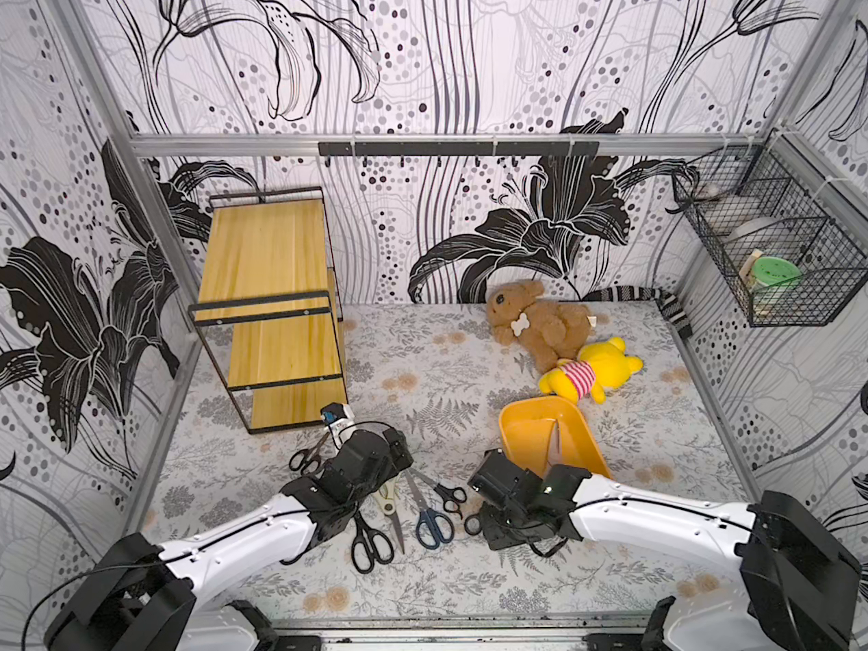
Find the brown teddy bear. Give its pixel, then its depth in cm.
(551, 333), 103.4 cm
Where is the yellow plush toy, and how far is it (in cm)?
(595, 369), 102.5 cm
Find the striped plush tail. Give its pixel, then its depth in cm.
(610, 293), 123.8 cm
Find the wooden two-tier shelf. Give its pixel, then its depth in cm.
(273, 330), 95.7 cm
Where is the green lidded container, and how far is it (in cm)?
(769, 276), 79.8 cm
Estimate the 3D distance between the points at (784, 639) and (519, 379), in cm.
68.0
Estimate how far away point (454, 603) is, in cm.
80.7
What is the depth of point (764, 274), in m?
0.803
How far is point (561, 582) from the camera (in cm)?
82.7
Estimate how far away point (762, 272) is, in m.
0.811
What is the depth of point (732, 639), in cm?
54.8
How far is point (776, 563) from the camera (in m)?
0.425
